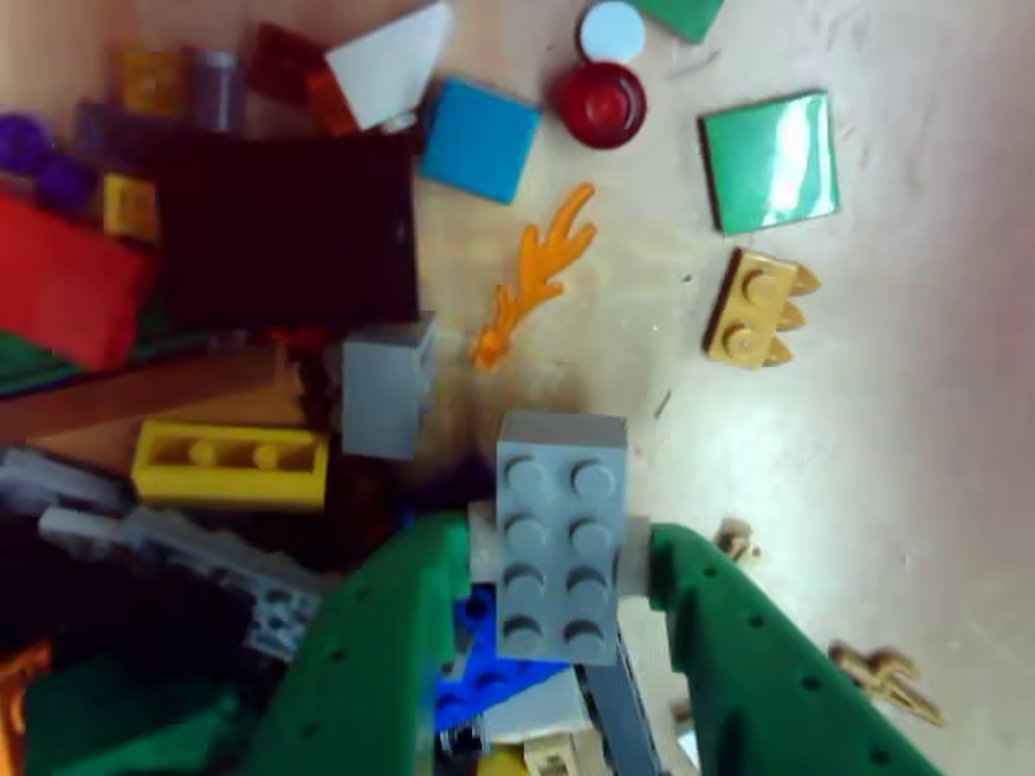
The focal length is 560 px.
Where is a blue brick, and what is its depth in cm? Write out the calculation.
Location: (482, 133)
Opposite edges: (432, 125), (526, 156)
Apparent span = sqrt((526 - 432)**2 + (156 - 125)**2) = 99 px
True span ~ 2.0 cm
Distance = focal length * true span / apparent span = 560 * 2.0 / 99 = 11.3 cm
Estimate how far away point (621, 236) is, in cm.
12.8
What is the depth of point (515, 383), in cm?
14.0
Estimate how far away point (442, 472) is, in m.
0.148
